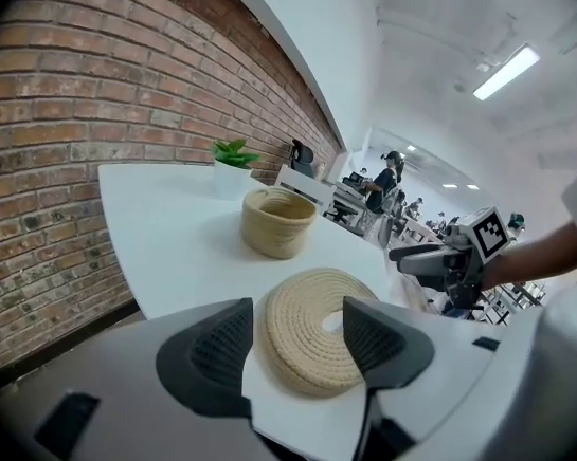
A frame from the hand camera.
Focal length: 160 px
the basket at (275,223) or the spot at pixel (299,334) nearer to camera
The spot at pixel (299,334).
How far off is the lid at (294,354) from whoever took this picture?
Roughly 15.1 cm.
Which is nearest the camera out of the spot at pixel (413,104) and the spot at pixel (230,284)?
The spot at pixel (230,284).
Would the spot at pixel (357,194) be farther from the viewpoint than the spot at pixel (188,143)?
Yes.
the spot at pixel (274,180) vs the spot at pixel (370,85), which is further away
The spot at pixel (370,85).
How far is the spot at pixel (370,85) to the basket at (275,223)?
Roughly 280.7 cm.
